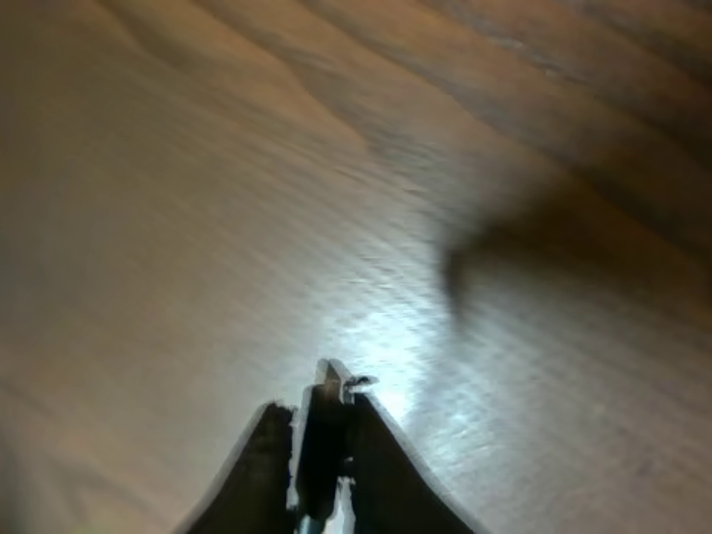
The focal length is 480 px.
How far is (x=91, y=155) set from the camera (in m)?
0.169

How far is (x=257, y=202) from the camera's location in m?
0.145

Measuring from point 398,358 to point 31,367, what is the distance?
19.1 centimetres

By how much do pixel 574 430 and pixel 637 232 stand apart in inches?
1.99

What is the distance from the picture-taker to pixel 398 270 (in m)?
0.133

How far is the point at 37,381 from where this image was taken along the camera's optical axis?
22.1 cm

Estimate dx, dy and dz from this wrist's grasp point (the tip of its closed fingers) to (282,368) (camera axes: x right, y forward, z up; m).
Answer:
(-0.014, 0.063, 0.001)

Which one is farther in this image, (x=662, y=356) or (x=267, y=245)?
(x=267, y=245)

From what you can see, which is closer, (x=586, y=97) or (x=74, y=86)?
(x=586, y=97)

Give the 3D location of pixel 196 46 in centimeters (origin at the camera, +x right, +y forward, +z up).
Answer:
(-4.8, 14.0, 6.7)

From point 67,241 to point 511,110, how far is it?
0.172m

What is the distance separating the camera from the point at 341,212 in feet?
0.443

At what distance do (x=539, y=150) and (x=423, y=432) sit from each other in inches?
3.24

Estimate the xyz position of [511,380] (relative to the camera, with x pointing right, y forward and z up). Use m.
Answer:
(0.039, 0.128, -0.029)

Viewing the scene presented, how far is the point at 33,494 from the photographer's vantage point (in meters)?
0.251

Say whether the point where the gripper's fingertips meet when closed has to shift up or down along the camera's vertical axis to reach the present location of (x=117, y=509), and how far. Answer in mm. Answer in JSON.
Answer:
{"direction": "down", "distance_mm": 82}

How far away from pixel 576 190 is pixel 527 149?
0.014 metres

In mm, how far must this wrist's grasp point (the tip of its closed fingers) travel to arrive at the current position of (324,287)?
56

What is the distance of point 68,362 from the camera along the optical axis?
207mm

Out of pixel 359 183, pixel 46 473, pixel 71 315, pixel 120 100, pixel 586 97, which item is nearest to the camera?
pixel 586 97

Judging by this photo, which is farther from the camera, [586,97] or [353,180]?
[353,180]

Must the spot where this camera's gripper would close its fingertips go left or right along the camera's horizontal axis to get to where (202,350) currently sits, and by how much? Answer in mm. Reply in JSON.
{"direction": "left", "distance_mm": 45}

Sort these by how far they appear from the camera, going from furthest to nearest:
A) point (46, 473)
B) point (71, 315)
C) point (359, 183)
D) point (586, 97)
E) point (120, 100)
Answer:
point (46, 473) → point (71, 315) → point (120, 100) → point (359, 183) → point (586, 97)

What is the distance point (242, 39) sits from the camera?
0.134 meters

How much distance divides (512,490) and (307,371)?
66 mm

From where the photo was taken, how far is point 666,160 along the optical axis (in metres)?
0.104

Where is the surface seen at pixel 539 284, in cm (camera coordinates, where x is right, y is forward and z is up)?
(4.3, 11.9, -0.4)
